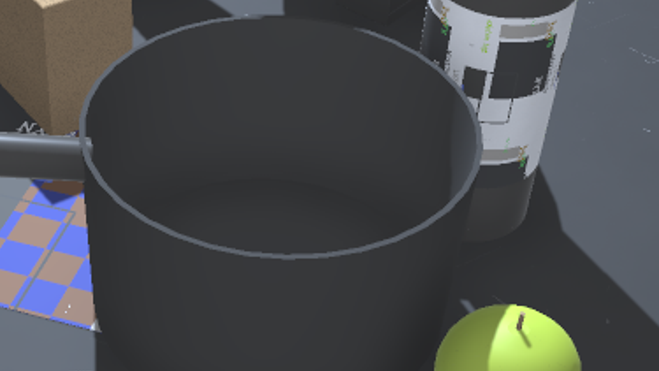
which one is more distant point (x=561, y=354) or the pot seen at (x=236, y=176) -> pot seen at (x=236, y=176)
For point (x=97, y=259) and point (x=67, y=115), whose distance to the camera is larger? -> point (x=67, y=115)
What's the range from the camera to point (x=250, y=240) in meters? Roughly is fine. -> 0.77
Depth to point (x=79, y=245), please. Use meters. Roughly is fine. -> 0.77
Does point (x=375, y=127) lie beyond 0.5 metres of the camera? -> Yes.
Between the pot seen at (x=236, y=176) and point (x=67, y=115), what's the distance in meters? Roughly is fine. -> 0.12
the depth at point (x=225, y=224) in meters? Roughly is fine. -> 0.78
